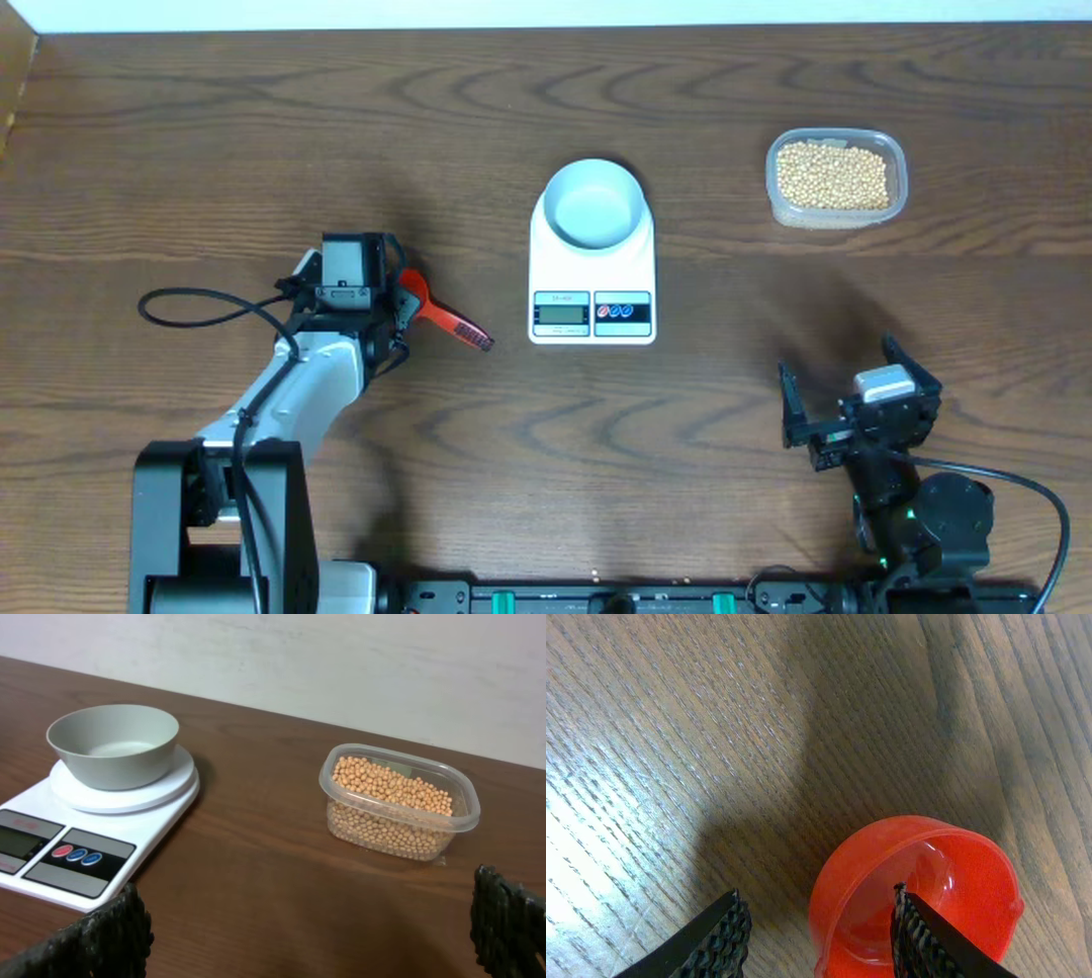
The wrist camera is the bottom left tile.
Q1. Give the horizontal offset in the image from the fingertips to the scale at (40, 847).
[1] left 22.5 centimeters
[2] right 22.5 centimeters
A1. [1]

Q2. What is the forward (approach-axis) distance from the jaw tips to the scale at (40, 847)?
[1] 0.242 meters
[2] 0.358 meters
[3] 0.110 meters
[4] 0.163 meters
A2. [4]

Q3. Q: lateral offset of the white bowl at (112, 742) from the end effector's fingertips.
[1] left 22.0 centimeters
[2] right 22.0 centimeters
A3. [1]

